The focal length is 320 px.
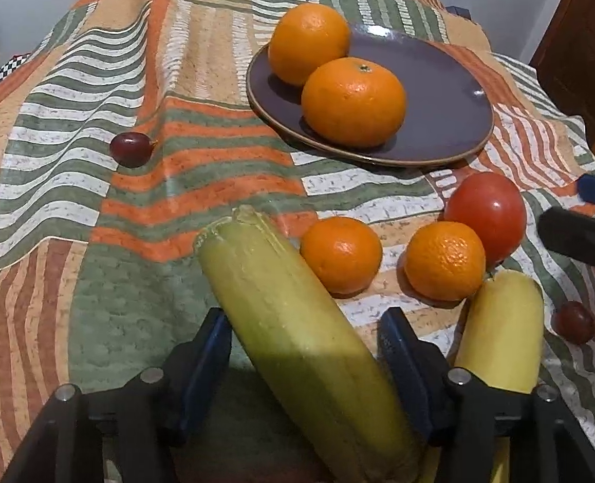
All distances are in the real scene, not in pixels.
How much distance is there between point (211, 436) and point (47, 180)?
0.564ft

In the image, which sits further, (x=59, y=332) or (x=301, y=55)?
(x=301, y=55)

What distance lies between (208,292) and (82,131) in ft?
0.499

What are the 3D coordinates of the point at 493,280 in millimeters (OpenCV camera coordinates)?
(85, 18, 118)

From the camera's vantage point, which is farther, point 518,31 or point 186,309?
point 518,31

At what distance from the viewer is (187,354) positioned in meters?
0.087

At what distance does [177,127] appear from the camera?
0.169 meters

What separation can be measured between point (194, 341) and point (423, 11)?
0.519m

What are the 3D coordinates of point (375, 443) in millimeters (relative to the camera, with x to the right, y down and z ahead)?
(22, 60, 77)

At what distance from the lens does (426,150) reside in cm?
18.1

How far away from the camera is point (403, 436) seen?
79 millimetres

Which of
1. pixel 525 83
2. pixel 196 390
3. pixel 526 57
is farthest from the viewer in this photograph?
pixel 526 57

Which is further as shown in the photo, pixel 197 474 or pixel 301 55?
pixel 301 55

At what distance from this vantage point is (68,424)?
0.051m

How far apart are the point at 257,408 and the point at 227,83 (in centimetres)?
21.6

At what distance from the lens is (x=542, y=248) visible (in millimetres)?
151

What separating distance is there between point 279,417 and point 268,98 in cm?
18.7

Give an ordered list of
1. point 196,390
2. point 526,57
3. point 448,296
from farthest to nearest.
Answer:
1. point 526,57
2. point 448,296
3. point 196,390

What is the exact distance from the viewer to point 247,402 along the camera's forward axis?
0.101 metres

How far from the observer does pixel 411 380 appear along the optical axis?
80mm

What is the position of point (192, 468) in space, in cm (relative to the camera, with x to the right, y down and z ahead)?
(-3.4, 7.2, 7.7)

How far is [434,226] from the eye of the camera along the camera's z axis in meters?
0.125

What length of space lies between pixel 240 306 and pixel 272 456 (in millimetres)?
53
